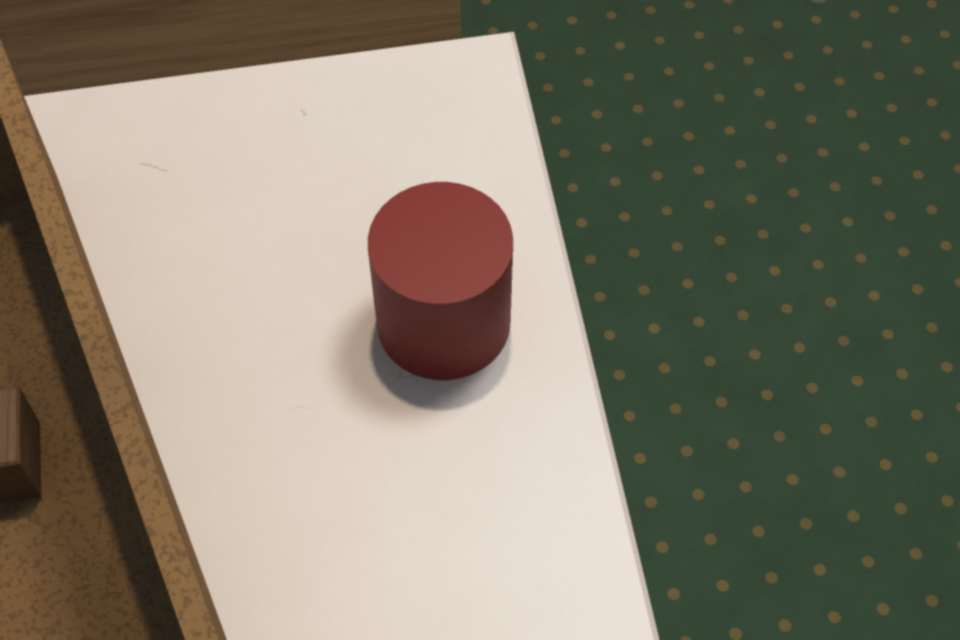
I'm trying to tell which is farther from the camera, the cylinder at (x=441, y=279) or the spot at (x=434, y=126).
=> the spot at (x=434, y=126)
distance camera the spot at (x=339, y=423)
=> 483 millimetres
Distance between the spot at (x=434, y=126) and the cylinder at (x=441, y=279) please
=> 108 millimetres
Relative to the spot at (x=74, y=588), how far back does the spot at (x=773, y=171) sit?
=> 1070 millimetres
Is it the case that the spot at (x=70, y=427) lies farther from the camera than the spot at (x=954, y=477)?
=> no
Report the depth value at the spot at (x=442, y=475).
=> 474 millimetres
